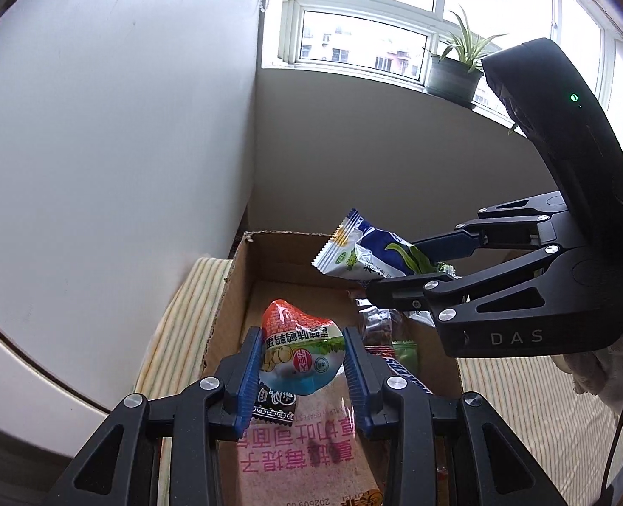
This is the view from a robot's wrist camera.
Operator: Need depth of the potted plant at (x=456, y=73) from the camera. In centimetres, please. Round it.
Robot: It's 46 centimetres away.
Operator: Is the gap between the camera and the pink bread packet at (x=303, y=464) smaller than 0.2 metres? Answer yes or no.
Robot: Yes
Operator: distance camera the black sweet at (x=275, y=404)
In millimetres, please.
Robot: Around 133 millimetres.
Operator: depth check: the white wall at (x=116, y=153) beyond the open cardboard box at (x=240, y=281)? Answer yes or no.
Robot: No
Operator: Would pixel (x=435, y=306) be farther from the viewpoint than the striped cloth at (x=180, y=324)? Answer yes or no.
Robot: No
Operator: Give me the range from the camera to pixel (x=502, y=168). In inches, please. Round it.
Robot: Its depth is about 24 inches.
